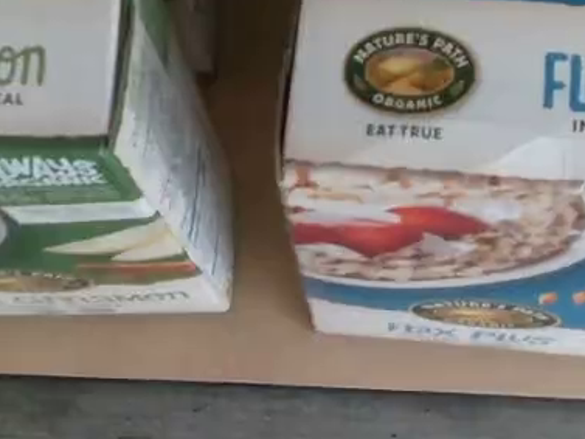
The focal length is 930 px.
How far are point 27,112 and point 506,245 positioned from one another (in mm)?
125

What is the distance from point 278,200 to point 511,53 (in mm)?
214

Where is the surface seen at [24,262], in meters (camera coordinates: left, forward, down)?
(0.085, 0.299, 0.014)

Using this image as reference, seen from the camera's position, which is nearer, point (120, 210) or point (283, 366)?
point (120, 210)

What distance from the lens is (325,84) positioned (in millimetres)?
209

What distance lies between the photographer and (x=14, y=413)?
480mm

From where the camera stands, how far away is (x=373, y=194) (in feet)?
0.703

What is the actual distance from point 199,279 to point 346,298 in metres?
0.057

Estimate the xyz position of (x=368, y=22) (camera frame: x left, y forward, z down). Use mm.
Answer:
(-17, 212, -44)

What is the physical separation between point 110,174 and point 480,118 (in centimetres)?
8.6

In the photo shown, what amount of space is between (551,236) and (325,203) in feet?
0.196

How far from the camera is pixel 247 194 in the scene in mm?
414

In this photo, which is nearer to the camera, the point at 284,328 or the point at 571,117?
the point at 571,117

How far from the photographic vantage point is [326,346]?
1.305 ft

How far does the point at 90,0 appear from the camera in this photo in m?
0.221

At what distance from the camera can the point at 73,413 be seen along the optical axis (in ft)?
1.565

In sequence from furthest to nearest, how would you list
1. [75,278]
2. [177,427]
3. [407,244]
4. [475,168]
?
[177,427] > [75,278] > [407,244] > [475,168]

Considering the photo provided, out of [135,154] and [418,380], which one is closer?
[135,154]

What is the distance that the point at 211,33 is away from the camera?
41.2 cm

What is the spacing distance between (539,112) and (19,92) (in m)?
0.117

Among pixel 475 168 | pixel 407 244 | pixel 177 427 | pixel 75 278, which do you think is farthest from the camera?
pixel 177 427

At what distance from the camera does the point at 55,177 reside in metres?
0.222

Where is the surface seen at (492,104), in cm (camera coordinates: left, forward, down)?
(-4.4, 20.4, -2.5)
